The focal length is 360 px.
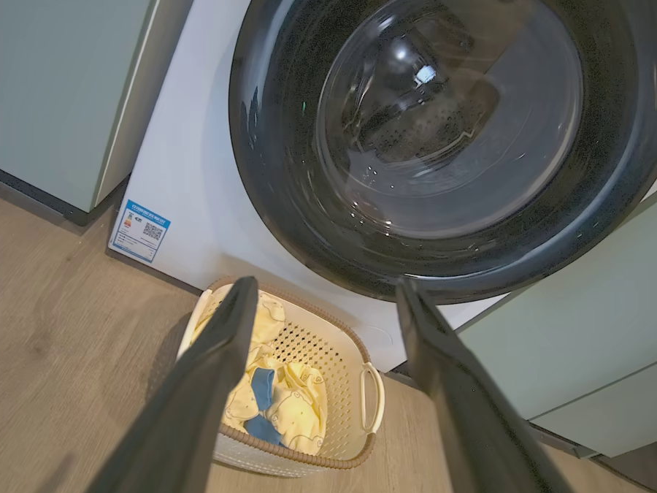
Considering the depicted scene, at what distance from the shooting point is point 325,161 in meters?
0.456

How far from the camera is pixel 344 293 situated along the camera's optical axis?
0.617 m

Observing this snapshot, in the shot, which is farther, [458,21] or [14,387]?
[14,387]

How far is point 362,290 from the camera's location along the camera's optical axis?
0.531 metres

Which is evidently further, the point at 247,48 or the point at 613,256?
the point at 613,256

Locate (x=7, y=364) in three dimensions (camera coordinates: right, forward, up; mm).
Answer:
(-410, 445, -151)

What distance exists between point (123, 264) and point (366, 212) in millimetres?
438

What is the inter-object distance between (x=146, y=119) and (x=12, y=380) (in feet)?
1.226

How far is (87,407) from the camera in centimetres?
46.3

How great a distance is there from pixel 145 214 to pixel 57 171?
132 millimetres

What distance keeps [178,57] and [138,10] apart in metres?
0.057

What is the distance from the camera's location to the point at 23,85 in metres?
0.417

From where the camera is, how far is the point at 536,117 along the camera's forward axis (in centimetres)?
39.8

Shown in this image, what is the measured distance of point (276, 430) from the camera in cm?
50.6

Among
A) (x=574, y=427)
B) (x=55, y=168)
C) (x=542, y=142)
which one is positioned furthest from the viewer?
(x=574, y=427)

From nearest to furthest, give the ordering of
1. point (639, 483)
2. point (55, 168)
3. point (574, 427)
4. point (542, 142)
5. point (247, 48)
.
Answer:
point (247, 48), point (542, 142), point (55, 168), point (574, 427), point (639, 483)

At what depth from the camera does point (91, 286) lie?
570 millimetres

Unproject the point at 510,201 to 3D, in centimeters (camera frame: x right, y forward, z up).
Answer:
(23.3, 45.1, 5.6)

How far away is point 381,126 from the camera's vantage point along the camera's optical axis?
438 mm

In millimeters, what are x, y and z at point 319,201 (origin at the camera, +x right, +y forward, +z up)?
(-11, 469, 58)

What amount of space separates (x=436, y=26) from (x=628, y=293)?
0.532m

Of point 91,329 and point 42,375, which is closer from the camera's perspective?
point 42,375

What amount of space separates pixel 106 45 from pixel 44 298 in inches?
14.67
